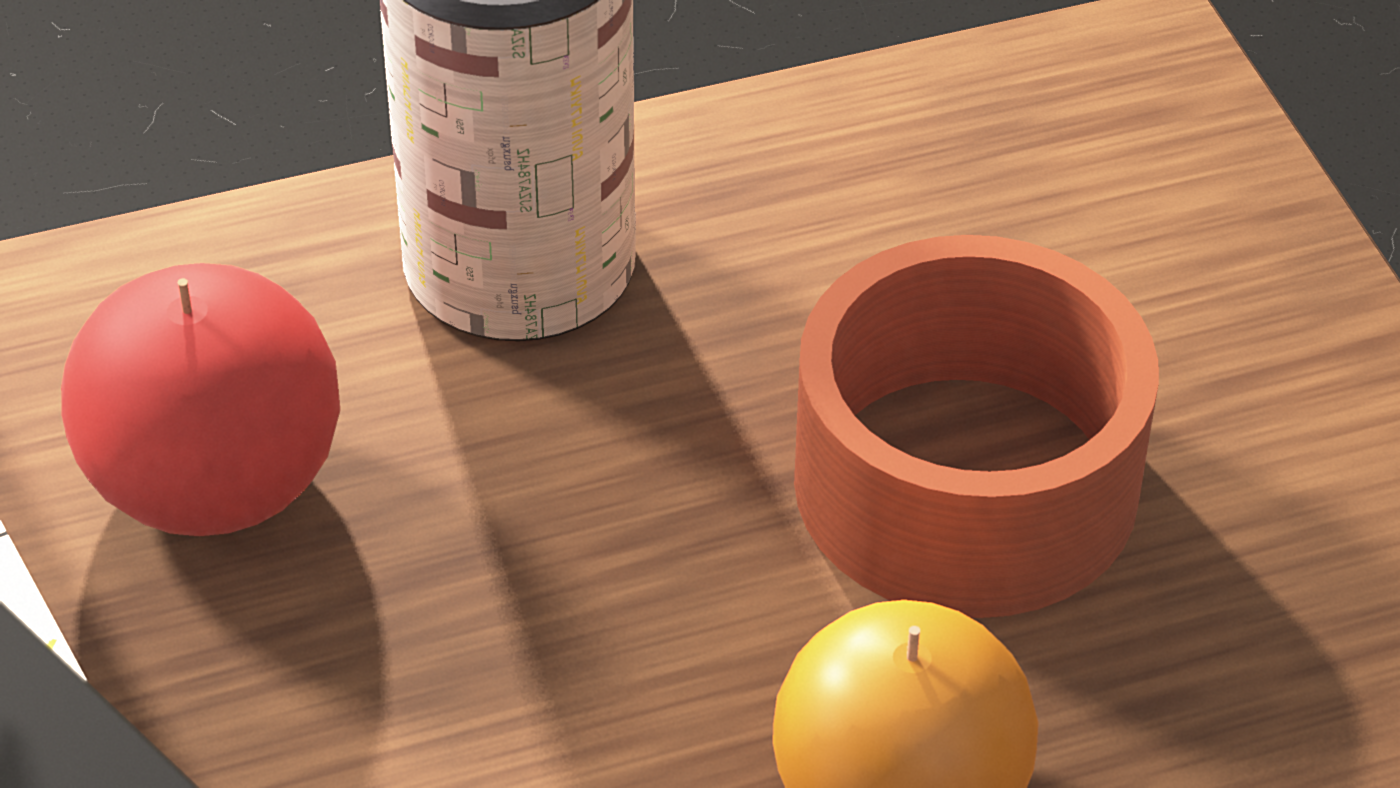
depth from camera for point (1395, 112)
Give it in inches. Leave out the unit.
77.6
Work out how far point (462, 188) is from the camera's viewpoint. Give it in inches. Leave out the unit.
32.9
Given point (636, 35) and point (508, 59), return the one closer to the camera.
point (508, 59)
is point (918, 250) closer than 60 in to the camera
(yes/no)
yes
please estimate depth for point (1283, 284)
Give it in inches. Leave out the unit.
35.4
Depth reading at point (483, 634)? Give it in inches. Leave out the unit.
31.9
